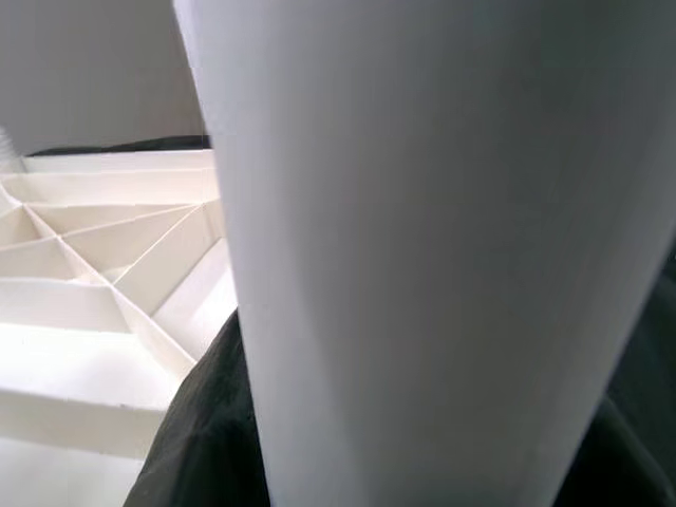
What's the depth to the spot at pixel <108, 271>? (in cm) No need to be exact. 33 cm
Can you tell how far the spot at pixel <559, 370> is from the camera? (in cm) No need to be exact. 5 cm
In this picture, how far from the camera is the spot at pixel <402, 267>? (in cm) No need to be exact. 5 cm
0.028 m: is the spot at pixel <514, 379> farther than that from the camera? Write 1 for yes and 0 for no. 1
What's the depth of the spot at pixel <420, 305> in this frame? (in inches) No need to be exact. 2 in
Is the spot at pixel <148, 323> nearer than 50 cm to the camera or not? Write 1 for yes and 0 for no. 1
